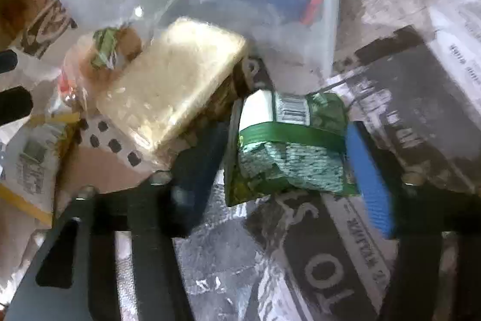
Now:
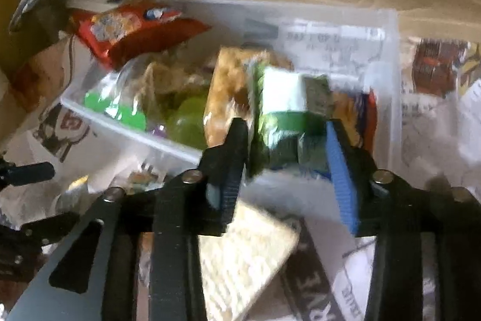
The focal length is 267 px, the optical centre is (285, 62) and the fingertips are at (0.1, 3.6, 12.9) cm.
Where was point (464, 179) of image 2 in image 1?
[437, 35]
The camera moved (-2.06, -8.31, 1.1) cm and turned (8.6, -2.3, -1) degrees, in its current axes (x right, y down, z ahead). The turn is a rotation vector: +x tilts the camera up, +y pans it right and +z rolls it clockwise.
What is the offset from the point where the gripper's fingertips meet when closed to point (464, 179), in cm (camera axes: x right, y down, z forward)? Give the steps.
Match in image 1: (437, 35)
Lens distortion: too large to triangulate
Depth by eye ≈ 15.9 cm
Right of the camera ≈ 14.1 cm
Down from the camera ≈ 9.2 cm
Offset = (right, down, depth) − fingertips = (14.1, 9.2, 15.9) − (0.1, 3.6, 12.9) = (14.0, 5.6, 3.0) cm
If I closed now, would that point be between the fingertips? no
